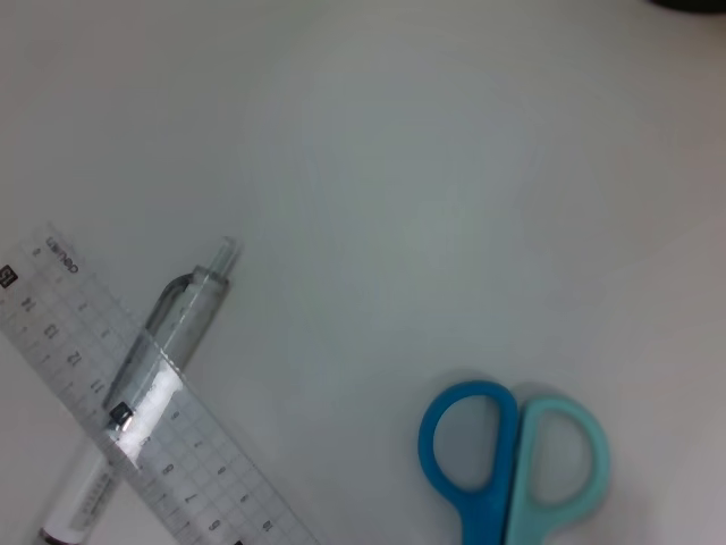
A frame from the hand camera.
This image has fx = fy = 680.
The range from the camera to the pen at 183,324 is 19.9 centimetres.
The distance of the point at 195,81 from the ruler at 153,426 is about 10.5 centimetres.
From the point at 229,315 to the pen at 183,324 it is 1.3 centimetres.
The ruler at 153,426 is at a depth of 19.6 centimetres.
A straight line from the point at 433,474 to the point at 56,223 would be 13.4 centimetres long.
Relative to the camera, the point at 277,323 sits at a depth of 20.3 centimetres.
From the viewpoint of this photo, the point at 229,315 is 20.3 centimetres away.
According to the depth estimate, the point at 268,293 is 20.4 centimetres from the camera.
